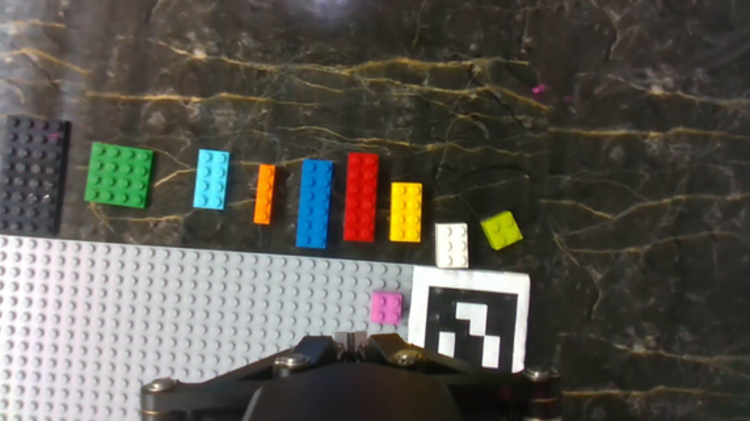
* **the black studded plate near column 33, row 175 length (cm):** 6.2
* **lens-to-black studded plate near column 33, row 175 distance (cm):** 32.4
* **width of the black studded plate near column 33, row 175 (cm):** 3.4
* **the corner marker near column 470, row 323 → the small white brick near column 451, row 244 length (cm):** 4.6
